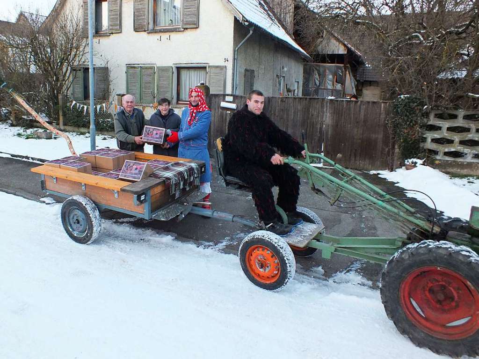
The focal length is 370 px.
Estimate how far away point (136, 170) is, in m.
4.254
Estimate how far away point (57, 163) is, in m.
4.762
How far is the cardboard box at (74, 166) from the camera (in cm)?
461.3
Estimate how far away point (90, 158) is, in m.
5.121
